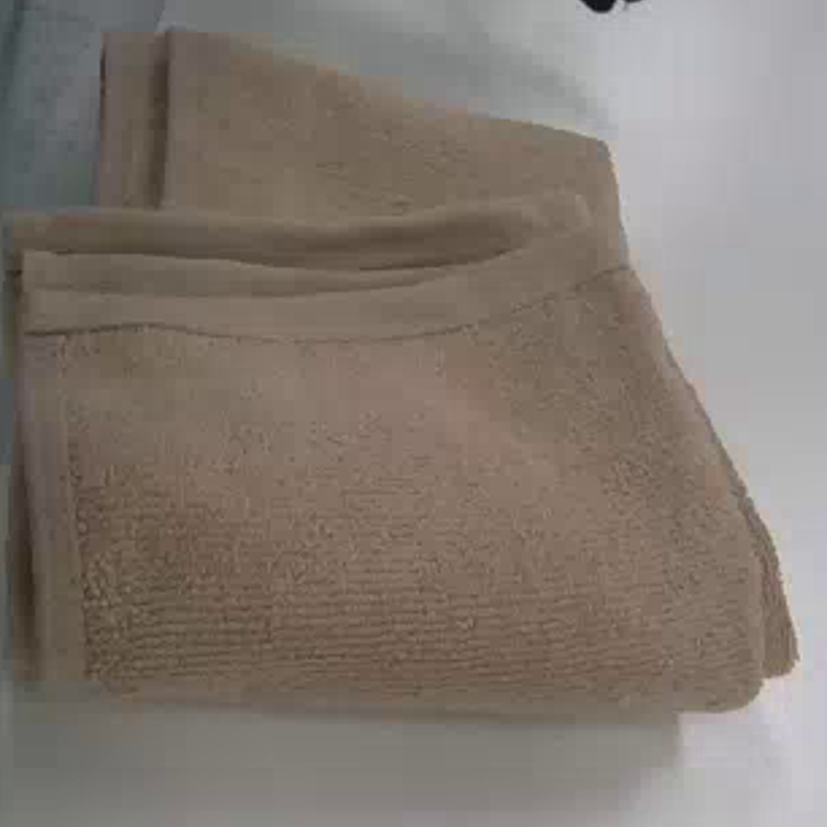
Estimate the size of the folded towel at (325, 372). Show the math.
True size ≈ 18.0 cm
Edges: (14, 372), (682, 372)
Size in the image = 682 - 14 = 668 px
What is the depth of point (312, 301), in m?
0.290
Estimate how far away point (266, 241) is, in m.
0.293
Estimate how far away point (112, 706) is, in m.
0.233
